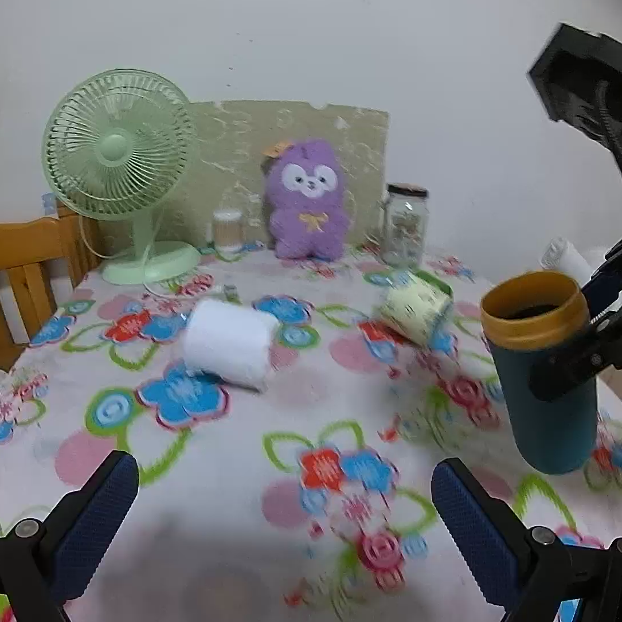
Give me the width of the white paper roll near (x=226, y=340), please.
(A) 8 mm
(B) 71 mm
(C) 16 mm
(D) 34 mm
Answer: B
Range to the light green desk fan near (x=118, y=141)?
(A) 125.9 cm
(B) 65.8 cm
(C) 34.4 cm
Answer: C
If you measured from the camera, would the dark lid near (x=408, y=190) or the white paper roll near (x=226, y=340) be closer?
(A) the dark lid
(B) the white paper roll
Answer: B
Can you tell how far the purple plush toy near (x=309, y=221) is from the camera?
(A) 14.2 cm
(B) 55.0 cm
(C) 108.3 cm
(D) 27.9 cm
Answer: B
